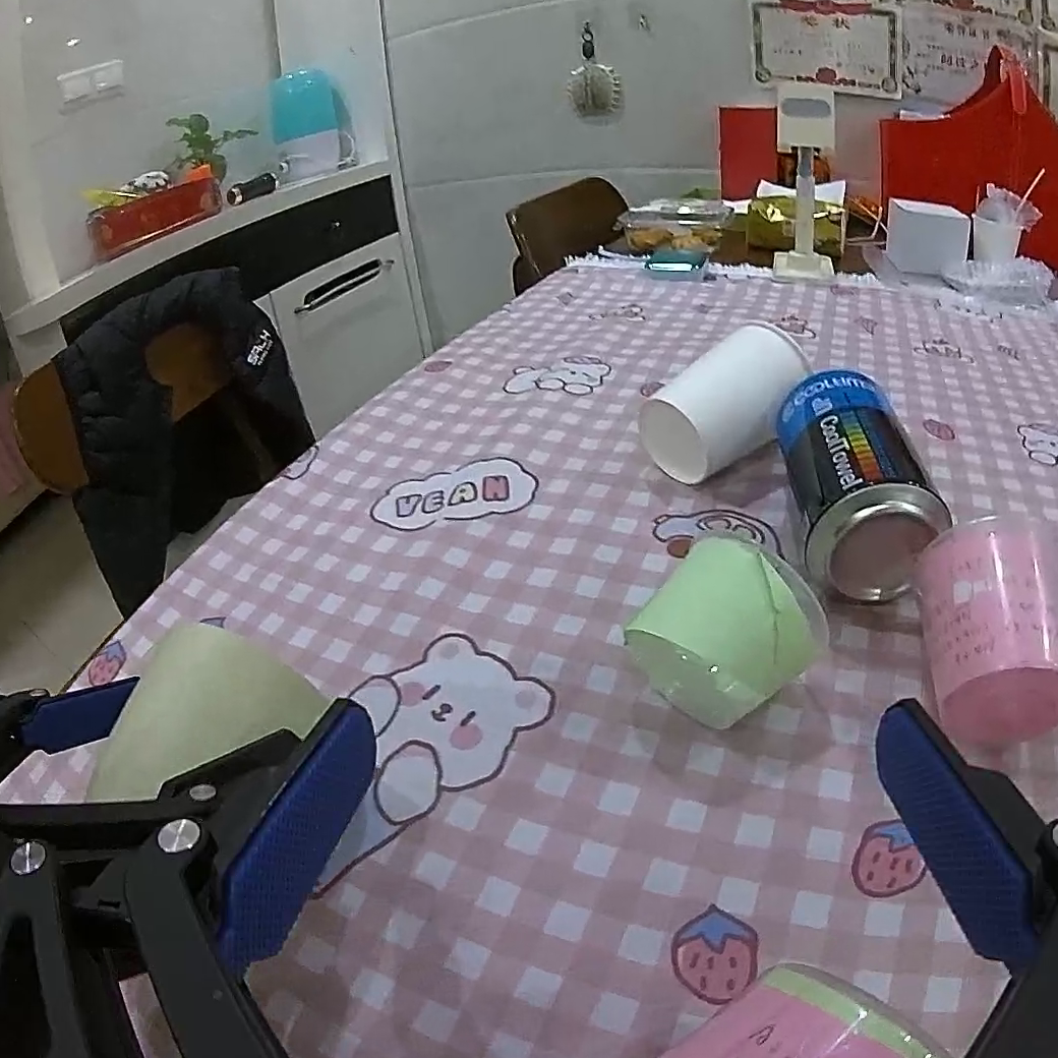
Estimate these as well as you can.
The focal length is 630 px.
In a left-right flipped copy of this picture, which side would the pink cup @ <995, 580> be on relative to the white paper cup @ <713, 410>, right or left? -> left
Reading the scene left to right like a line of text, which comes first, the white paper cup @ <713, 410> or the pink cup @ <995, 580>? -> the white paper cup
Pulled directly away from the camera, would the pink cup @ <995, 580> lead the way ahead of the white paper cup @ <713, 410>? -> no
